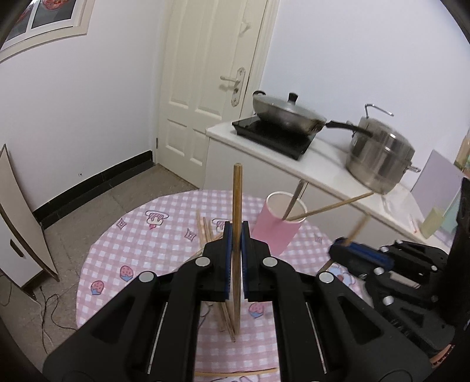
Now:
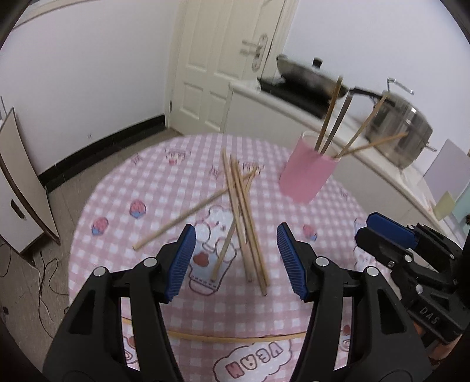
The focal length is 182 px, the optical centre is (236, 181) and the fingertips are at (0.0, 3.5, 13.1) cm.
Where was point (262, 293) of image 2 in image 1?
[232, 340]
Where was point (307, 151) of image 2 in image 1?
[271, 216]
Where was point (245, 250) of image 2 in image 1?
[217, 306]
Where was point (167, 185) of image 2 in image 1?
[149, 250]
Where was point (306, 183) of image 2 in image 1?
[274, 241]
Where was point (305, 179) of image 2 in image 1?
[273, 239]
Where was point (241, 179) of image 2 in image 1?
[214, 241]
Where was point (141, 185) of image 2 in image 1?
[127, 250]
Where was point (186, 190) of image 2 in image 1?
[165, 254]
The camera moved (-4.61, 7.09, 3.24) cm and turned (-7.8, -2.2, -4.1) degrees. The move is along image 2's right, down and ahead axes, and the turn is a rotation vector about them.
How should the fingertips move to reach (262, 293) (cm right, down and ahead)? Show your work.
Same point in image 1: (232, 340)
Lens distortion: too large to triangulate
Depth by eye: about 19.5 cm
Right of the camera: about 3.2 cm
Down from the camera: about 14.1 cm
Offset = (right, down, depth) - fingertips = (3.2, 14.1, 19.5) - (0.0, 3.5, 13.1) = (3.2, 10.6, 6.4) cm
If I closed now, would that point be between the fingertips? no
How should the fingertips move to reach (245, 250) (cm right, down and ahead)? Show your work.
Same point in image 1: (217, 306)
Lens distortion: too large to triangulate
Depth by eye: about 23.6 cm
Right of the camera: about 1.3 cm
Down from the camera: about 9.5 cm
Offset = (right, down, depth) - fingertips = (1.3, 9.5, 23.6) - (0.0, 3.5, 13.1) = (1.3, 6.0, 10.5) cm
If I closed now, would that point be between the fingertips? no
